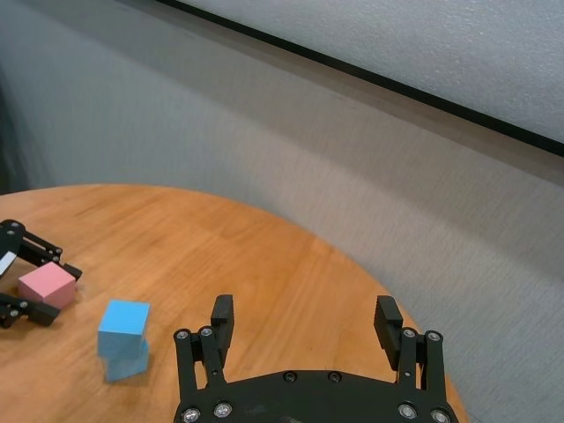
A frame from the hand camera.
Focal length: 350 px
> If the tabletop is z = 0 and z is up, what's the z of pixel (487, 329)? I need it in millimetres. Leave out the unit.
16
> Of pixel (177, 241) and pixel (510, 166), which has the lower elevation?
pixel (177, 241)
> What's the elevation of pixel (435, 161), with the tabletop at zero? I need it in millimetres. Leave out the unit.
179
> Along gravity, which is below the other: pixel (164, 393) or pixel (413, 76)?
pixel (164, 393)
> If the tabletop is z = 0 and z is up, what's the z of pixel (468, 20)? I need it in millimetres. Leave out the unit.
324
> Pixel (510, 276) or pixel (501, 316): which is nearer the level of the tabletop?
pixel (501, 316)
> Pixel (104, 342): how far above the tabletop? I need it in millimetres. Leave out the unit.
47
